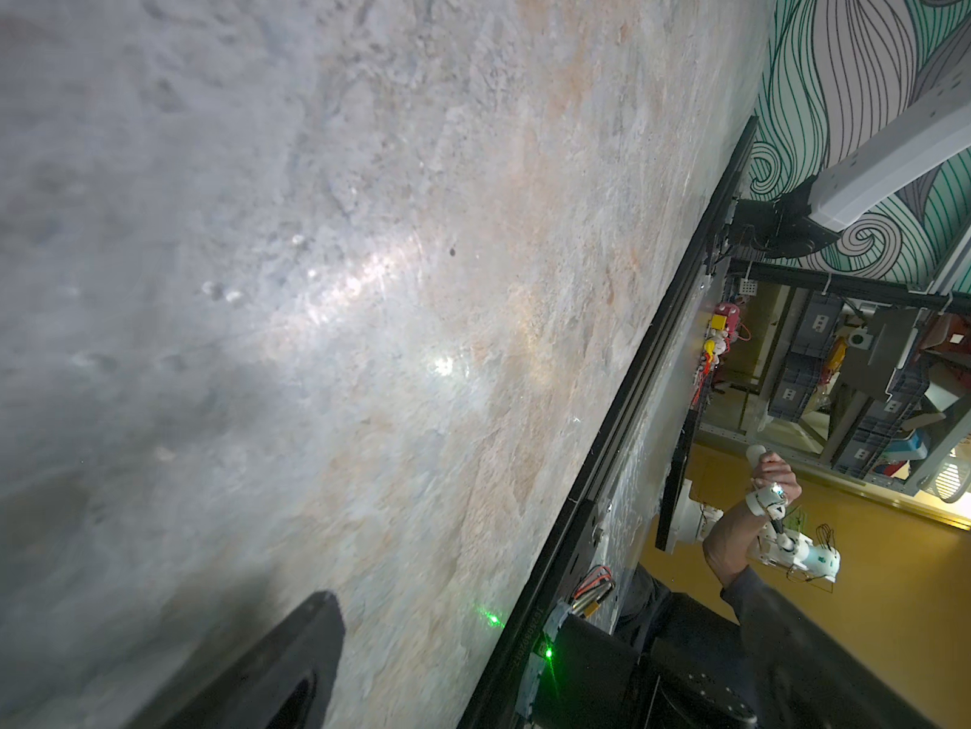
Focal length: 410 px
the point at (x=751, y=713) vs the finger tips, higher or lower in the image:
lower
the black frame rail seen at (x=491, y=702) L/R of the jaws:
left
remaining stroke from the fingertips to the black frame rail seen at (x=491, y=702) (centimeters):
6.4
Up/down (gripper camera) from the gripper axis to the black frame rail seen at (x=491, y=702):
down
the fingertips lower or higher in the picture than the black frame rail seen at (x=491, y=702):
higher
